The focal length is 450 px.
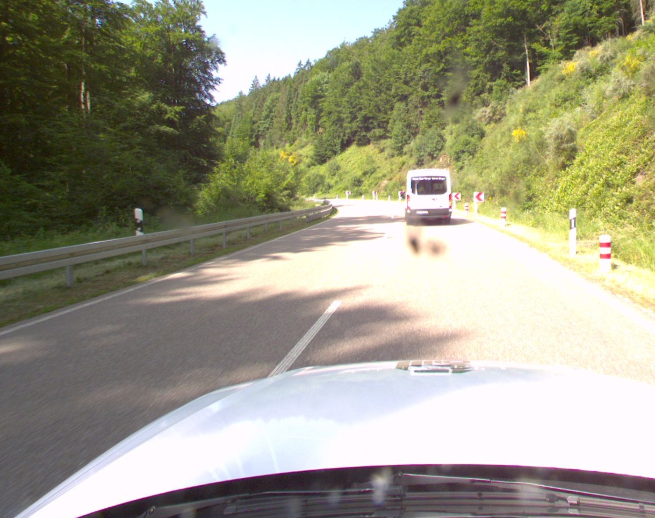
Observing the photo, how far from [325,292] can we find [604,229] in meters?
8.14

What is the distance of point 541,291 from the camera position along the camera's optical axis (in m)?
6.35

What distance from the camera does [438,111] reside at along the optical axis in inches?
2862

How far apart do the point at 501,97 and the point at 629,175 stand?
5058 cm

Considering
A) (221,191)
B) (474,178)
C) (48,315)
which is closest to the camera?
(48,315)

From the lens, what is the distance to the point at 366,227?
20.1 meters

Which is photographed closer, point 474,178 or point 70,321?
point 70,321

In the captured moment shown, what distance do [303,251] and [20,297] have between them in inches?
233

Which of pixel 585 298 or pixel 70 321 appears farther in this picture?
pixel 70 321

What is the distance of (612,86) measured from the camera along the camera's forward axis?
2226 cm

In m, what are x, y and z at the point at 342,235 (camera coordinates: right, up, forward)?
(0.64, 0.84, 16.57)

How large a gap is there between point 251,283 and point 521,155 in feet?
83.5

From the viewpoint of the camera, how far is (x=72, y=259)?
8.56m

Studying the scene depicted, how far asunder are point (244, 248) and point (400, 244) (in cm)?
450

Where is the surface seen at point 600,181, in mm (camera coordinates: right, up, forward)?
(10165, 2726, 15086)

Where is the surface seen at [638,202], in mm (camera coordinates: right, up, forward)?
(9011, 1483, 11563)

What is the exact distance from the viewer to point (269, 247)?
13948 mm

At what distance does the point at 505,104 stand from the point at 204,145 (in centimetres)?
4206

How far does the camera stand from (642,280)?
6451 millimetres

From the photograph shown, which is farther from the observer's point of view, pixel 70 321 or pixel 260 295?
pixel 260 295

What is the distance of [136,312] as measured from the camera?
22.7 feet

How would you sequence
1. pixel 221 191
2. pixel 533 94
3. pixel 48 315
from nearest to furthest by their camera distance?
pixel 48 315 < pixel 221 191 < pixel 533 94

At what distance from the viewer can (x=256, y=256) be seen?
12051mm
